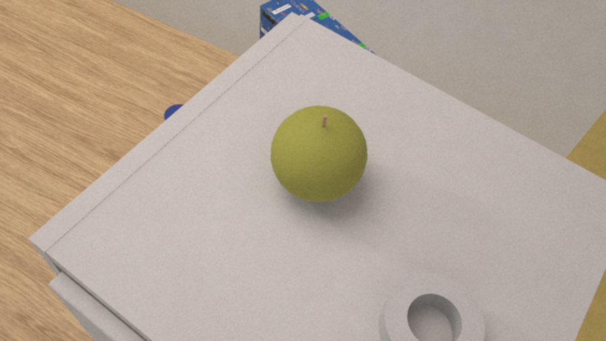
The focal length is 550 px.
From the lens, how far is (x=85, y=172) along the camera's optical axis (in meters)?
0.701

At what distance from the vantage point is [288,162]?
1.110 ft

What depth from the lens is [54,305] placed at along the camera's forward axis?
603mm

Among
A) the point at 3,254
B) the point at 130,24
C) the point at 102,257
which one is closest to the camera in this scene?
the point at 102,257

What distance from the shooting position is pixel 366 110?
426 millimetres

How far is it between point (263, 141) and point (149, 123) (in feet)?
1.301

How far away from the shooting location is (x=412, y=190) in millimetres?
387

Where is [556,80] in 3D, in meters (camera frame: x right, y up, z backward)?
(0.419, 0.149, -0.904)

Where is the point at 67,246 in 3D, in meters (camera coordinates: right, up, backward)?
(-0.149, -0.048, -0.345)

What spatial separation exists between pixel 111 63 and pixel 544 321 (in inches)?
27.03

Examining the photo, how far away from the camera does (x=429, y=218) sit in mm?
375

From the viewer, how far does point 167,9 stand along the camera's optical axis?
1.255 metres

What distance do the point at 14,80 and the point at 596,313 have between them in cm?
166.1

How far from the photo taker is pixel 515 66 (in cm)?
92.3

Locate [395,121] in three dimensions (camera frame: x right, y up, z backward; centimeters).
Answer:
(7.2, 3.8, -42.1)

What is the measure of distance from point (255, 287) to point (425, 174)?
14.8 centimetres

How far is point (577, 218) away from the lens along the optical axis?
1.259ft

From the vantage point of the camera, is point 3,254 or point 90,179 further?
point 90,179

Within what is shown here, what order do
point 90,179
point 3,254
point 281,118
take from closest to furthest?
point 281,118 < point 3,254 < point 90,179

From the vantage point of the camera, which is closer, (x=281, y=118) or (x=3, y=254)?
(x=281, y=118)

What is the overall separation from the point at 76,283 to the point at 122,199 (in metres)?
0.060

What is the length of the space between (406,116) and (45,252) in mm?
273
